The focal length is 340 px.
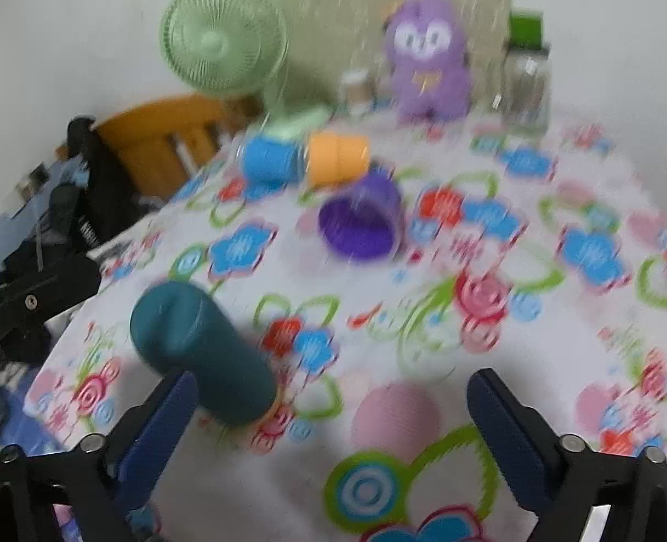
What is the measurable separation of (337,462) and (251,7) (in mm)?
541

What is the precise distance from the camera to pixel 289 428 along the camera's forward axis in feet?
0.705

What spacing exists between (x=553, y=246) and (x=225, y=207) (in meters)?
0.402

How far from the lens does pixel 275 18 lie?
15.03 inches

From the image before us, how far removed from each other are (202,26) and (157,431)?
0.530m

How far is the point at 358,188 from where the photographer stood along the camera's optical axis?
0.867ft

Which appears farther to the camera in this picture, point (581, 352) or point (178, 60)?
point (178, 60)

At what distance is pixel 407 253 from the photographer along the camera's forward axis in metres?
0.306

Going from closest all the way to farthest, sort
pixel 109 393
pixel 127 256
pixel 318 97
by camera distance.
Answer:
pixel 109 393, pixel 127 256, pixel 318 97

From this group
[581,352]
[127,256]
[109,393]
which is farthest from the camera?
[127,256]

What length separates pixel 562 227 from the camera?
28.2 cm

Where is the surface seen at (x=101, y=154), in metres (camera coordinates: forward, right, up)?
(0.805, -0.703, 0.357)

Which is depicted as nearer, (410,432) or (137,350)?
(137,350)

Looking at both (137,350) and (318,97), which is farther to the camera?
(318,97)

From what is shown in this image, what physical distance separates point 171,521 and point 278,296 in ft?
0.711

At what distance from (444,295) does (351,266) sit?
9.1 centimetres

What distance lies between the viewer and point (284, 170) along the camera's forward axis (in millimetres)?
415

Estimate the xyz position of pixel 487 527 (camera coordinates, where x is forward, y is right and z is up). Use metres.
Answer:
(0.138, 0.090, -0.148)

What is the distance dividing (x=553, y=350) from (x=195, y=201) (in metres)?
0.497

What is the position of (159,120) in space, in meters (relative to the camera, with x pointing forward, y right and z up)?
(0.754, -0.466, 0.405)

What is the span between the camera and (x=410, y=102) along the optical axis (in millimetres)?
494

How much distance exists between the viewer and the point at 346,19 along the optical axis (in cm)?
50.1

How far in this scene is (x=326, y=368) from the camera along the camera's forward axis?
244 mm
